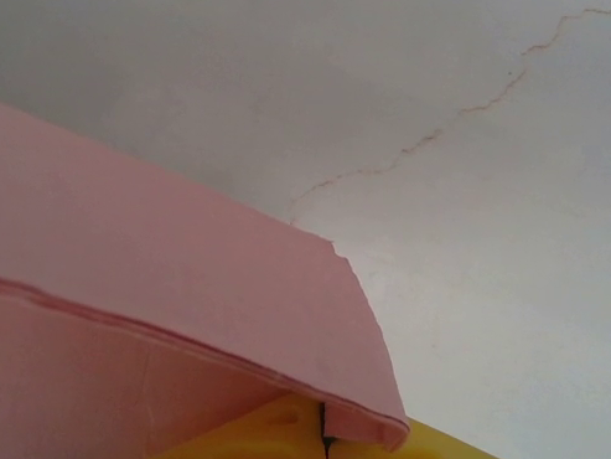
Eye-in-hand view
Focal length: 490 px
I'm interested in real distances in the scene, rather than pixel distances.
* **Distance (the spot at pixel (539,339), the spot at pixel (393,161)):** 0.096 m
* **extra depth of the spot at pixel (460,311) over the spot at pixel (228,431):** 0.117 m
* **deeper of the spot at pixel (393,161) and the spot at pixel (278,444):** The spot at pixel (393,161)
